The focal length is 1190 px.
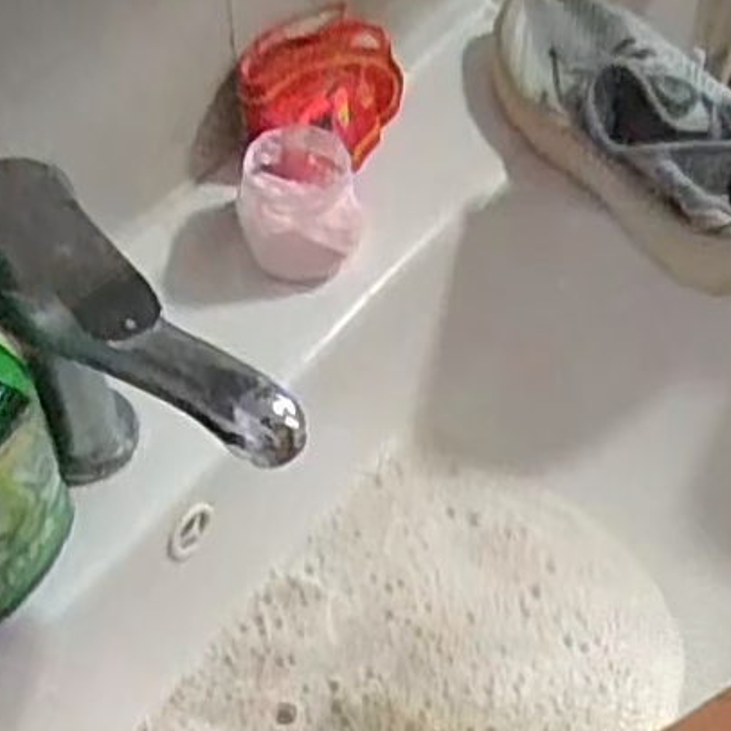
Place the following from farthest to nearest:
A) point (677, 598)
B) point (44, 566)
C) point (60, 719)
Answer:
point (677, 598) > point (60, 719) > point (44, 566)

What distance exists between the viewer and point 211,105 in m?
0.619

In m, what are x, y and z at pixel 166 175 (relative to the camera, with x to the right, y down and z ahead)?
(-0.104, -0.100, 0.622)

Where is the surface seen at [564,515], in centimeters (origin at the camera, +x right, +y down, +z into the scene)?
(11.0, 8.3, 66.1)

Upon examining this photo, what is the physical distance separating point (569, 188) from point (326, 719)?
0.312 metres

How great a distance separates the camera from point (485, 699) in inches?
23.64

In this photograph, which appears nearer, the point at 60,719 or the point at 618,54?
the point at 60,719

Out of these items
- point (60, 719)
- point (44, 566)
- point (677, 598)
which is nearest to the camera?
point (44, 566)

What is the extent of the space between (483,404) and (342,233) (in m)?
0.131

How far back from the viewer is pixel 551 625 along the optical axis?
62.4 cm

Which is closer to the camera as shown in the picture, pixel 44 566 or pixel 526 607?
pixel 44 566

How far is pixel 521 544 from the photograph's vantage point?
0.652m

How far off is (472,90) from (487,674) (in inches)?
12.85

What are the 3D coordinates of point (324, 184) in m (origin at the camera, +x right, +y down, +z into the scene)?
(-0.021, -0.096, 0.631)

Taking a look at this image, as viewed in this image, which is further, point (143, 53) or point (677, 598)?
point (677, 598)

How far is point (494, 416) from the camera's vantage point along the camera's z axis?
2.193 feet

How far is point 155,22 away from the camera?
576 mm

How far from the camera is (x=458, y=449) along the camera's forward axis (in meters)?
0.673

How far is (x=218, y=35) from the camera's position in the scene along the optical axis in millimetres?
603

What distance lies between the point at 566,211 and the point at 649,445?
136 mm

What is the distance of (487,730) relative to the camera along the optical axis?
592 millimetres

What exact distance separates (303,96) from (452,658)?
12.03 inches

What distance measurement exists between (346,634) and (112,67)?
31.2 centimetres
